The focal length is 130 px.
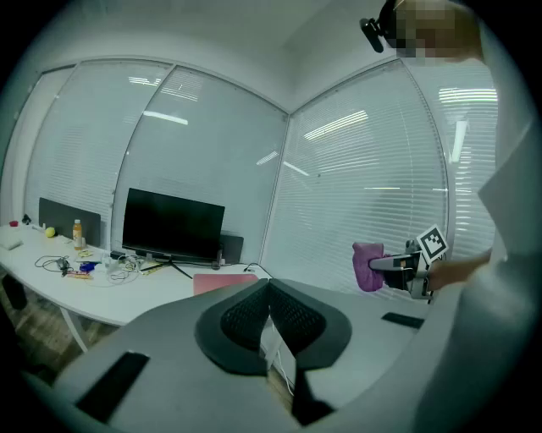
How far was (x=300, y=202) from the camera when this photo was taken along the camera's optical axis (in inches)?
37.02

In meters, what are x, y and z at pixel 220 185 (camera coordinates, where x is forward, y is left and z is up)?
(0.969, 0.390, 0.255)

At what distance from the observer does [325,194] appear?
758 millimetres

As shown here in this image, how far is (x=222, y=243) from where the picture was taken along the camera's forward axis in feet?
2.978

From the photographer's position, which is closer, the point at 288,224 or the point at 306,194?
the point at 306,194

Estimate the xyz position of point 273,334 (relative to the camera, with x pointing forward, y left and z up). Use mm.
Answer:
(436, -16, -506)

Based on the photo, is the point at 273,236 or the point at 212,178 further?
the point at 273,236

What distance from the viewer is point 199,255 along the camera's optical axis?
0.739m

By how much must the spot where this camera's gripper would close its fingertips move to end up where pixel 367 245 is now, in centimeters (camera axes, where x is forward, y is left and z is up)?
(16.1, -23.9, -1.8)

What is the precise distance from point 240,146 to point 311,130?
62.0 cm

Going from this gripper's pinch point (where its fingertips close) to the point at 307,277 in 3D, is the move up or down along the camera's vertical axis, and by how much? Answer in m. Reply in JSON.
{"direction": "down", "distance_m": 0.337}

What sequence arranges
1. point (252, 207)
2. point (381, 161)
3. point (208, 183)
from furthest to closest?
point (252, 207) > point (208, 183) > point (381, 161)

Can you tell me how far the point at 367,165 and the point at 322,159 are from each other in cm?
33.4

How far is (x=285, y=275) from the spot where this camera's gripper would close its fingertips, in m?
0.922

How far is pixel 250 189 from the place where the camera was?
1.103m

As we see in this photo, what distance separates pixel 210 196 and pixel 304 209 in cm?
71.8

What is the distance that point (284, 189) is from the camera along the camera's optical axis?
1.133 meters

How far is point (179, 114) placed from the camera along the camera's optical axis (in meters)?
0.719

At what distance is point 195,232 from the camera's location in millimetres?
725

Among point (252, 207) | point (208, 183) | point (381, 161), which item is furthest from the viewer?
point (252, 207)

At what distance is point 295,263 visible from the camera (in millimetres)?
869

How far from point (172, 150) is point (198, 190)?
14.54 inches

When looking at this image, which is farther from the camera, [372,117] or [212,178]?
[212,178]

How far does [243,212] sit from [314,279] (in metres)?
0.756

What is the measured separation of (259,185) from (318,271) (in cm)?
84.9

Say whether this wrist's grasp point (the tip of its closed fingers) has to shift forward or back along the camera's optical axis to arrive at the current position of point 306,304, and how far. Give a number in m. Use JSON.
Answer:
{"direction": "back", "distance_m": 0.046}

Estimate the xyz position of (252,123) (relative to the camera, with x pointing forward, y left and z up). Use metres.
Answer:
(1.044, 0.157, 0.887)
